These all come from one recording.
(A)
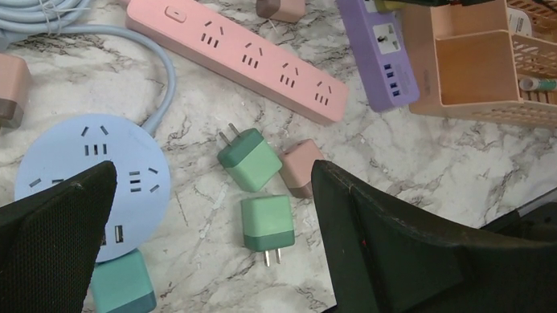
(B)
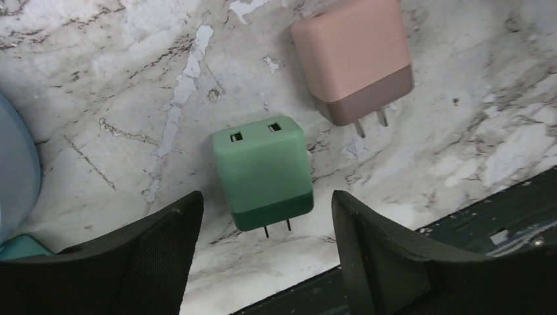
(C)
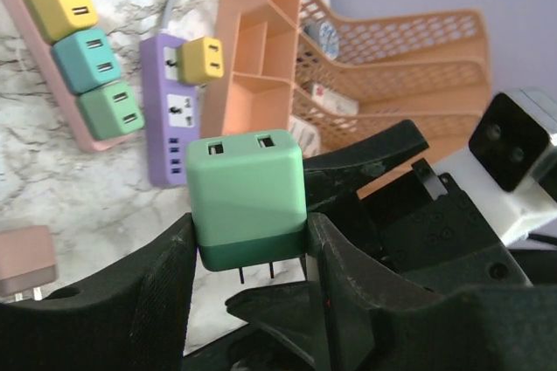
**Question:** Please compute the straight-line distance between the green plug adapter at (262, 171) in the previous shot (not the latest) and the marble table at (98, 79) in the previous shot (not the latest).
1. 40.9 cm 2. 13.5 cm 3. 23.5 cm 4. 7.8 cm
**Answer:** 4. 7.8 cm

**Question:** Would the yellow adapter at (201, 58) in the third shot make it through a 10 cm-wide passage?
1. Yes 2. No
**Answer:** 1. Yes

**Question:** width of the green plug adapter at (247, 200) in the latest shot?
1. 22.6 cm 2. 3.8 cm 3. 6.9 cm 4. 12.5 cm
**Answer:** 2. 3.8 cm

